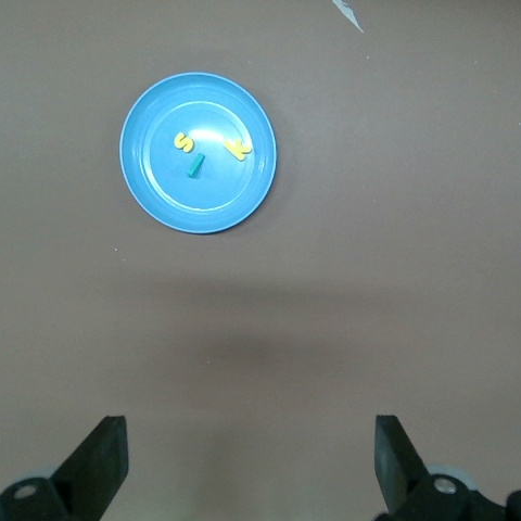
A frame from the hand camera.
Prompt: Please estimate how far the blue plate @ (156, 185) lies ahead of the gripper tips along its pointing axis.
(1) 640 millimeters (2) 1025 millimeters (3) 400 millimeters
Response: 3

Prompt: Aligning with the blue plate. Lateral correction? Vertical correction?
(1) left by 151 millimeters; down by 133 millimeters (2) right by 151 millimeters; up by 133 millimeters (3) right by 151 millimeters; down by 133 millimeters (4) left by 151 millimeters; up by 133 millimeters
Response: 4

